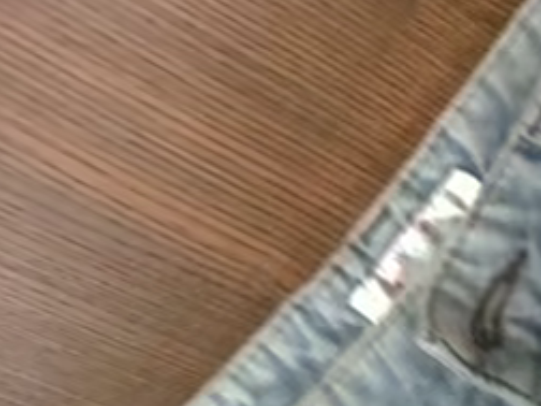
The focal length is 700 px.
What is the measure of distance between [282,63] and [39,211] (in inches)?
3.21

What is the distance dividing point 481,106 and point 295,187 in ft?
0.189

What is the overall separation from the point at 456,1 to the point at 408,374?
0.358 ft

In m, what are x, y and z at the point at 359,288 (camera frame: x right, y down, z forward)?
(0.027, 0.026, 0.206)

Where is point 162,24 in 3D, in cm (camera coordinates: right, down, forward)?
(-2.7, -4.7, 19.6)

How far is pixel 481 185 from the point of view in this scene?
0.632 ft

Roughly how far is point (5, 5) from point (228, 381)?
12.2 centimetres

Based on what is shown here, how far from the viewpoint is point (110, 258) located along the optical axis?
0.707 feet

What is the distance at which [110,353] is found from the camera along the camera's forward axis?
0.224m

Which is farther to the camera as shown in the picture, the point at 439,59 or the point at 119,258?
the point at 119,258

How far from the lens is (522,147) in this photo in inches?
7.40

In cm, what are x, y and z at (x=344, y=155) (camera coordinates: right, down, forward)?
(2.2, -1.3, 19.8)

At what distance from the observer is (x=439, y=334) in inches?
7.97

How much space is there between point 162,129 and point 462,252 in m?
0.091

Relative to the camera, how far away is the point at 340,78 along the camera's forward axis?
7.59 inches

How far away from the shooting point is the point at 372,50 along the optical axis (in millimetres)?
190

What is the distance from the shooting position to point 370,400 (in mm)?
211

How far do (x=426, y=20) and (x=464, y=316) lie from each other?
8.6 cm

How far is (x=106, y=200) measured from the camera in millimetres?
211

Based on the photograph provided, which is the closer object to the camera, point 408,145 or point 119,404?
point 408,145
